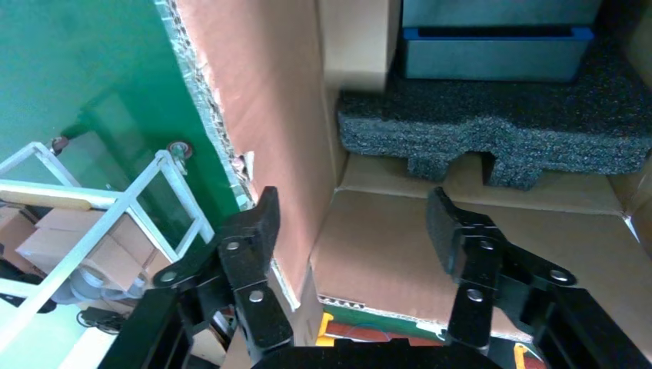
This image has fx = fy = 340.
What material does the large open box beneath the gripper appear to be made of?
The box appears to be made of brown corrugated cardboard.

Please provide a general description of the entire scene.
Two black gripper fingers extend over an open cardboard box that holds a dark, speckled foam piece with a grey, box-like object resting on it. To the left, there is a green floor and a white-framed structure holding cardboard boxes and other items. Parts of some yellow and reddish objects are visible near the bottom edge.

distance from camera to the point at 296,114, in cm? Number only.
23.2

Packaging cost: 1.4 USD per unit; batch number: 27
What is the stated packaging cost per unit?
The stated packaging cost is 1.4 USD per unit.

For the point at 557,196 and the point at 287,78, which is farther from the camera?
point at 557,196

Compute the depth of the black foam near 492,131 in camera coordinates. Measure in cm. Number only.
29.5

